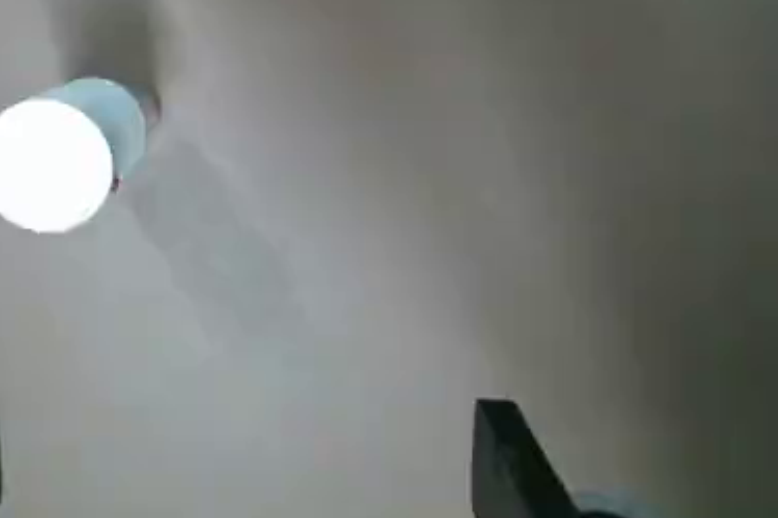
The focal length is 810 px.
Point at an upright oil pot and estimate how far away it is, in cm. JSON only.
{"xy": [48, 161], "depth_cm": 35.5}
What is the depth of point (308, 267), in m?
0.551
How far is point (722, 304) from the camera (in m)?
0.571
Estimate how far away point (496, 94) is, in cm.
53.7
